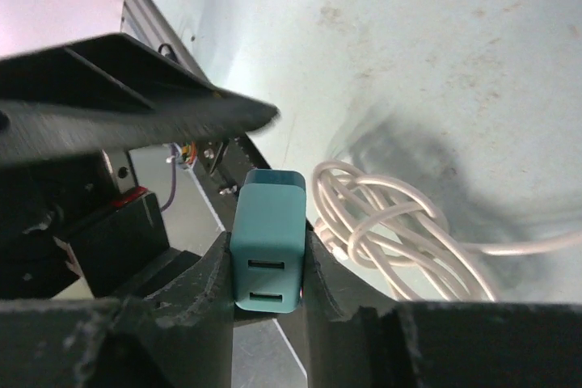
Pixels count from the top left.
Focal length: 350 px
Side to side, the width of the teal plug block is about 0.025 meters.
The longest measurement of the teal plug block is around 0.055 meters.
